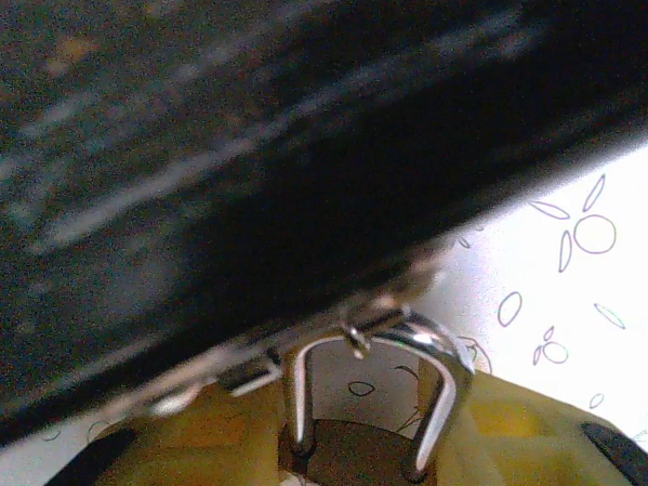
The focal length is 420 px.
the padlock located at [355, 467] relative offset (hand frame):
1 mm to the left, then 10 mm down, then 14 mm back
